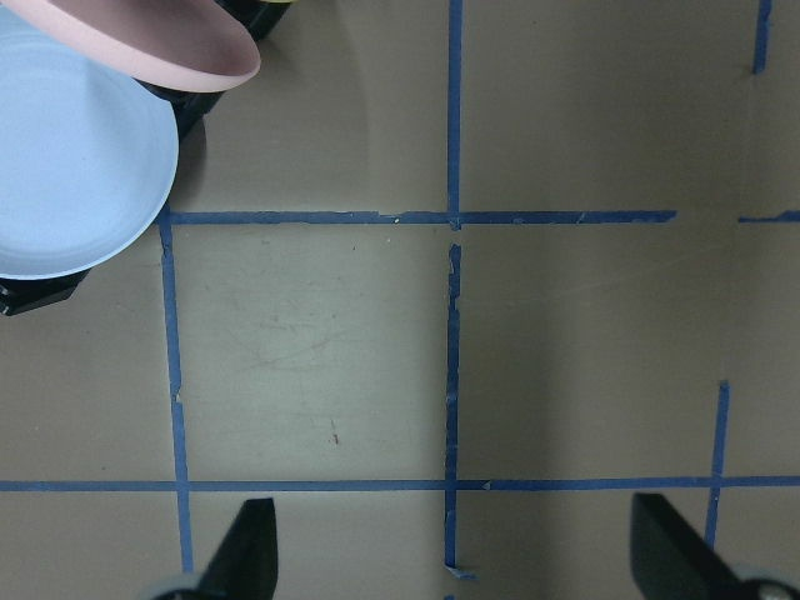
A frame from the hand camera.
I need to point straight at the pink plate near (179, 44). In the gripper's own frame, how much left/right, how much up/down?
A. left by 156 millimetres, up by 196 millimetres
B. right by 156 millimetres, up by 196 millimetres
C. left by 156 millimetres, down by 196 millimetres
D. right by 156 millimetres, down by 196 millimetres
A
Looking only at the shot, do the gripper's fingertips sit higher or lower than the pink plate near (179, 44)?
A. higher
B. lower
B
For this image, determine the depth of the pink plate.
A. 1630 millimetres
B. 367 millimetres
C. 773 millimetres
B
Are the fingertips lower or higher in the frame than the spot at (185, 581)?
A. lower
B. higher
B
